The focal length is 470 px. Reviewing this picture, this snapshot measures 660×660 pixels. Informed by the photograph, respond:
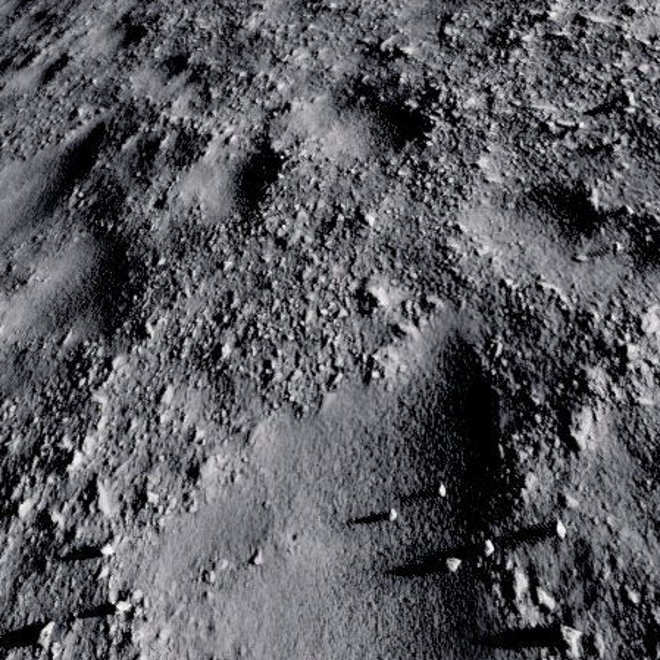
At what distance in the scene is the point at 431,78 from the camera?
328cm

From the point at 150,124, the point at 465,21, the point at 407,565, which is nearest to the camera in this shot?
the point at 407,565

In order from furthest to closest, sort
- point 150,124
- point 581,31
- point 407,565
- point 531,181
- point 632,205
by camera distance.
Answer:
point 150,124
point 581,31
point 531,181
point 632,205
point 407,565

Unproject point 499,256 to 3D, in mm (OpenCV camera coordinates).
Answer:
(845, -364, 2268)

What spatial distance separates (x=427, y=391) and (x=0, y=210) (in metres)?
4.06

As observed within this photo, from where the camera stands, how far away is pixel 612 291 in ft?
6.44

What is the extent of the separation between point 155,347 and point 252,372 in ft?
2.20

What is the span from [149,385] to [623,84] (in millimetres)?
3187

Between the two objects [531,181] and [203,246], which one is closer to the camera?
[531,181]

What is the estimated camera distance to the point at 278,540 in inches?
74.3

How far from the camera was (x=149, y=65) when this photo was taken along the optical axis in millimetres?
4959

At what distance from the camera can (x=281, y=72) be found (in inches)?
158

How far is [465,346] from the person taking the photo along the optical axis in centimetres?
207

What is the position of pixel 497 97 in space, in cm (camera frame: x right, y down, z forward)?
(108, -149, 294)

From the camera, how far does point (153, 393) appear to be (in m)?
2.53

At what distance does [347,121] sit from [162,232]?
149 cm

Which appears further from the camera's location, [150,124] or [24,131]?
[24,131]

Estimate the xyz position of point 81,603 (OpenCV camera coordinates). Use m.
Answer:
(-1.01, 1.13, 2.04)

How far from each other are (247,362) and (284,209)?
3.60 ft

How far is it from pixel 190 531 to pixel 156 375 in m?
0.89

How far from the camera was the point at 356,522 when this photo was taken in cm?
182

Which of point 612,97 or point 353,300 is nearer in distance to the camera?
point 353,300

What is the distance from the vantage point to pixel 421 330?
7.19 feet
